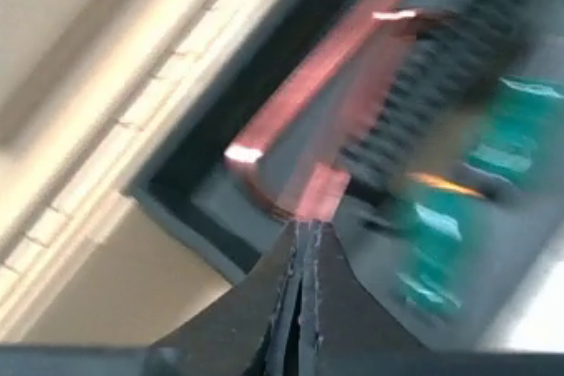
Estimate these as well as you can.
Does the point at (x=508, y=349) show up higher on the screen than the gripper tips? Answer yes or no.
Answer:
no
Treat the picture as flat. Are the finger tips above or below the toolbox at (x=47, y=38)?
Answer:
below
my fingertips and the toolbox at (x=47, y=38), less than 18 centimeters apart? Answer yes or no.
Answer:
no
